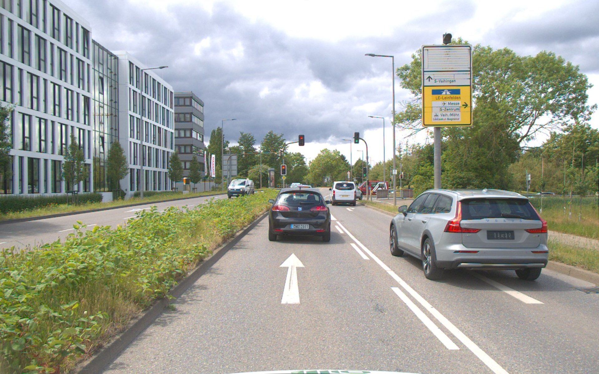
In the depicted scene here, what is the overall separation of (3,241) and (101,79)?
53647mm

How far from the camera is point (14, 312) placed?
3874 millimetres

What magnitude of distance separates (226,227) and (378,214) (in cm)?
1641

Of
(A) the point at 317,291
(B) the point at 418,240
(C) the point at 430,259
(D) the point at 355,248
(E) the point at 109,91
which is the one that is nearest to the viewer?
(A) the point at 317,291

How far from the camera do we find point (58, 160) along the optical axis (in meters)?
48.4

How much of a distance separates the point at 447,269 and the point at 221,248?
515 centimetres

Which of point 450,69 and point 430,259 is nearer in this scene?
point 430,259

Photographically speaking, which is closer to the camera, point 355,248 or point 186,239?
point 186,239

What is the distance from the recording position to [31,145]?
4388 centimetres

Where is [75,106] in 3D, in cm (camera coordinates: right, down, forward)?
(-2376, -771, 5225)

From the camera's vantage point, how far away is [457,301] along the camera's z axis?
6.81 metres

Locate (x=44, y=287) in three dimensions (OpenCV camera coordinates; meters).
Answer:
(-2.28, 0.87, 4.43)

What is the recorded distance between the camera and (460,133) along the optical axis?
116ft

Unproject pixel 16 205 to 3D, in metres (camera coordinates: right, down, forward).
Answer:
(-22.37, 1.57, 39.15)

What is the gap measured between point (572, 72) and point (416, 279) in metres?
36.9

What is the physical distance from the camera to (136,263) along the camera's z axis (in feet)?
21.8

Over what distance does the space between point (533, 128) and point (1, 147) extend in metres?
36.0

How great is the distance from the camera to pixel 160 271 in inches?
256

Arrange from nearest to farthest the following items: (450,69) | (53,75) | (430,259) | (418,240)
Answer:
(430,259)
(418,240)
(450,69)
(53,75)

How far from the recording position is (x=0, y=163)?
18935 millimetres

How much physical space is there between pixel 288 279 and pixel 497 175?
112ft

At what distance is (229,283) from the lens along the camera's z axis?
7.78 metres

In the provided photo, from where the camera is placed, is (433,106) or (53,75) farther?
(53,75)
